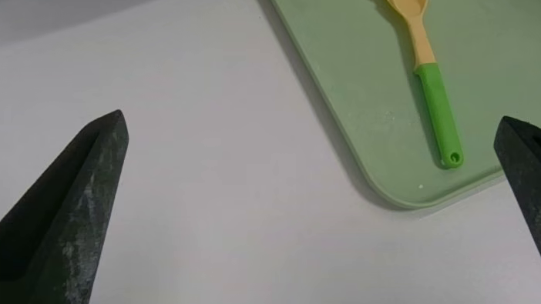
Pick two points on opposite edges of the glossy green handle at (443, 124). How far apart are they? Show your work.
Actual span ~ 7.5 cm
Edge pixels: (425, 64), (456, 167)
Span in pixels = sqrt((456 - 425)**2 + (167 - 64)**2) = 108 px
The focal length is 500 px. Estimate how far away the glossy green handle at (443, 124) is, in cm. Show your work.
Distance = focal length * actual span / span in pixels = 500 * 7.5 / 108 = 34.7 cm
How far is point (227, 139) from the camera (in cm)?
33.6
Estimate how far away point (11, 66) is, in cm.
34.6
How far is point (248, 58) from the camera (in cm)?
36.1
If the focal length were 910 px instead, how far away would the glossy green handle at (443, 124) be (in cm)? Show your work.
Distance = focal length * actual span / span in pixels = 910 * 7.5 / 108 = 63.2 cm
